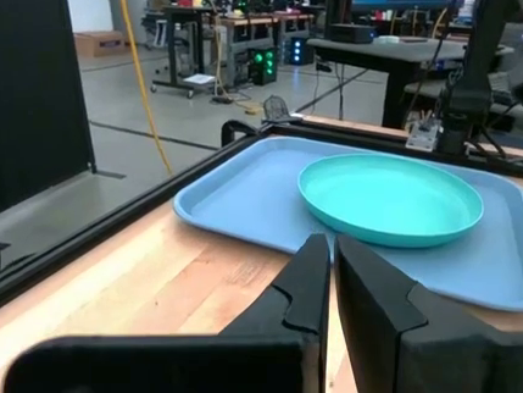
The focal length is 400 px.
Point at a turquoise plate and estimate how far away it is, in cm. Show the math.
Pixel: (388, 199)
Opposite edges: (300, 190), (481, 212)
Apparent size = √((481 − 300)² + (212 − 190)²) = 182 px
Real size ≈ 23.9 cm
Distance = focal length × real size / apparent size = 400 × 23.9 / 182 = 52.5 cm
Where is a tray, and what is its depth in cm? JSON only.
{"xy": [488, 270], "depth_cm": 43.8}
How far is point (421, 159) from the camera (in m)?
0.741
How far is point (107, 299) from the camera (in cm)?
37.3
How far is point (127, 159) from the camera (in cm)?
269.5
